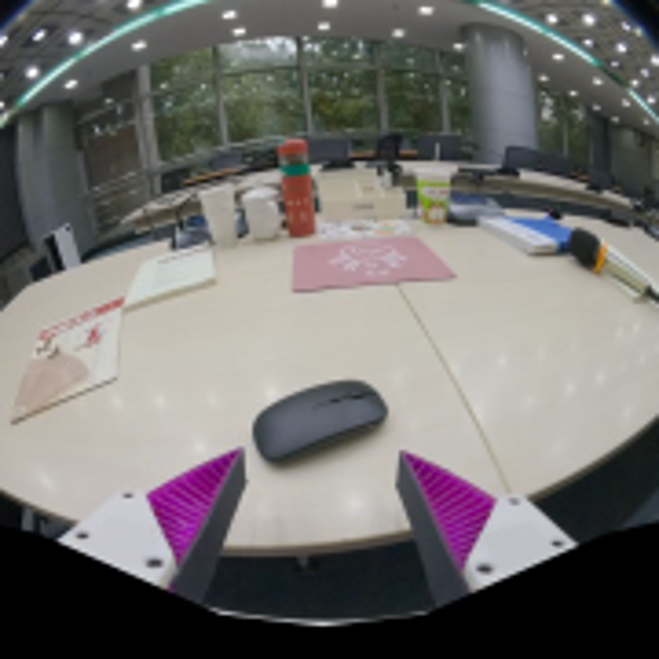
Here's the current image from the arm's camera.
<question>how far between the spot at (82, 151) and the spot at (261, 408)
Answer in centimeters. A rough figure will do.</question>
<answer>624 cm.</answer>
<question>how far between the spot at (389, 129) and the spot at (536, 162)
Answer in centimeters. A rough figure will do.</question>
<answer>285 cm.</answer>
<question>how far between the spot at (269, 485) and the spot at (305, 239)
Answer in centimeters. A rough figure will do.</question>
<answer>56 cm.</answer>
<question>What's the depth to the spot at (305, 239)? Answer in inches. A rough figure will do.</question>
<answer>27 in.</answer>
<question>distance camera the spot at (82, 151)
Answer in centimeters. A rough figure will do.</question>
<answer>356 cm.</answer>
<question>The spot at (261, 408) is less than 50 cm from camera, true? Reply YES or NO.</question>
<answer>YES.</answer>
